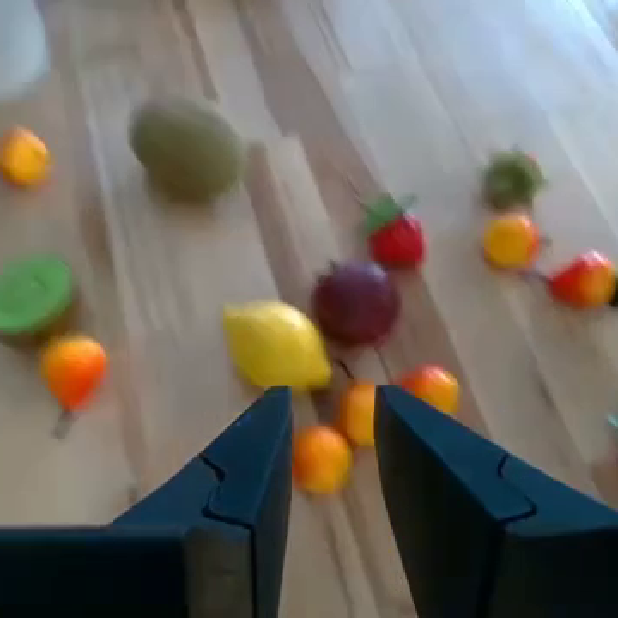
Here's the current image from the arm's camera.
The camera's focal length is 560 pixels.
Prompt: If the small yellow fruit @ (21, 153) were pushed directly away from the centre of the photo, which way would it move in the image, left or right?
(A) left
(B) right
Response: (A) left

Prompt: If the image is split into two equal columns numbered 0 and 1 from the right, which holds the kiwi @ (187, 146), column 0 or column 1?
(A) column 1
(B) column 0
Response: (A) column 1

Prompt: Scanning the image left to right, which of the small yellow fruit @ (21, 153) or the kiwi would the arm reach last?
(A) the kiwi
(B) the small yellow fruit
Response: (A) the kiwi

